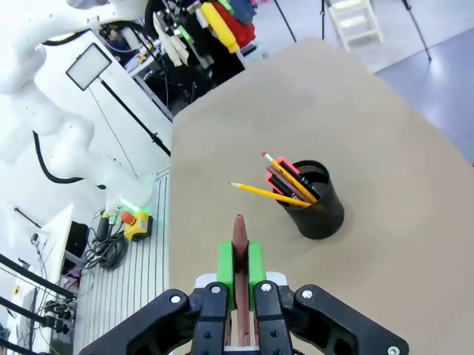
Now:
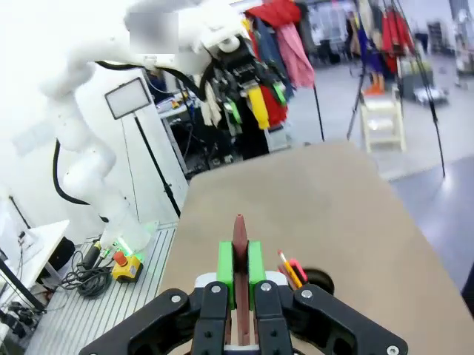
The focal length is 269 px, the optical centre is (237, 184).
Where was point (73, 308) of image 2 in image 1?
[101, 284]
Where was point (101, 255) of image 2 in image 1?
[110, 222]
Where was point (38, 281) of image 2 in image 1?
[63, 273]
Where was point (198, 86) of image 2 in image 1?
[144, 26]
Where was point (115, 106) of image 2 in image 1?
[79, 78]
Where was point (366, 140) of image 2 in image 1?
[343, 40]
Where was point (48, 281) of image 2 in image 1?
[75, 269]
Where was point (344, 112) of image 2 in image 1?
[313, 18]
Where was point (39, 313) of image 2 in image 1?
[72, 301]
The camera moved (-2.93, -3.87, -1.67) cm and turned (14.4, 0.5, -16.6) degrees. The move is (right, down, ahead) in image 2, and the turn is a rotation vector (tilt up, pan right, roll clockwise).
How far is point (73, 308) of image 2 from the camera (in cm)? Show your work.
Match in image 1: (101, 284)
Lens distortion: too large to triangulate
Estimated depth ≈ 74.7 cm
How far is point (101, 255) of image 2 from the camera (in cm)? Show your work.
Match in image 1: (110, 222)
Lens distortion: too large to triangulate
Estimated depth ≈ 86.6 cm
